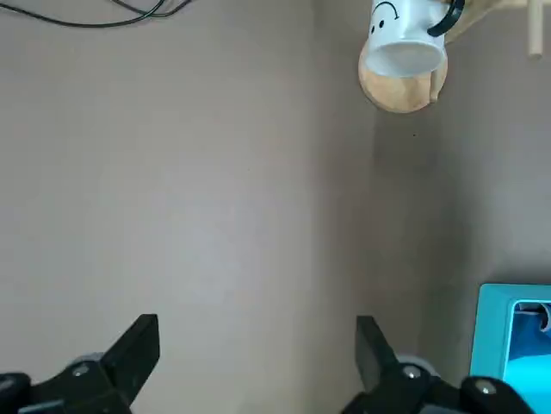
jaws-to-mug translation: Right 15.0 cm, up 22.4 cm and forward 24.4 cm
